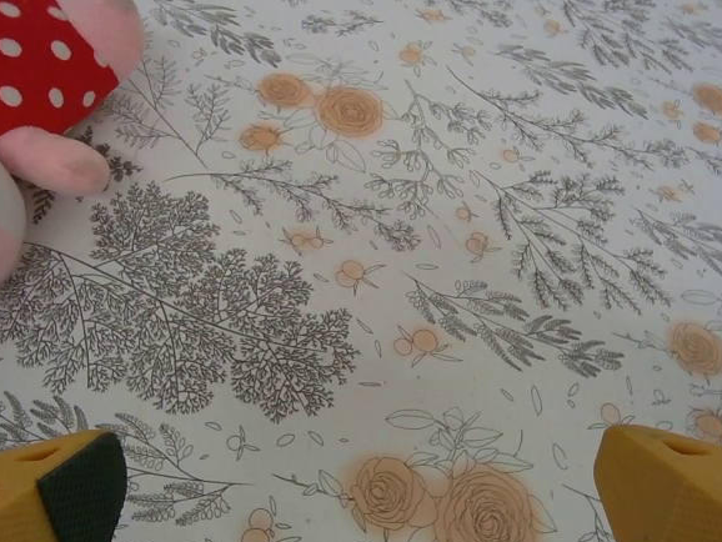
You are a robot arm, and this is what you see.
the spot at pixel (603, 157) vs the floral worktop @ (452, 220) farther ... the spot at pixel (603, 157)
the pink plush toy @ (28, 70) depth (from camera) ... 200 mm
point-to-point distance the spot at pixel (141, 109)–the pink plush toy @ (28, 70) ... 67 mm
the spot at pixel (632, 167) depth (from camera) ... 301 mm
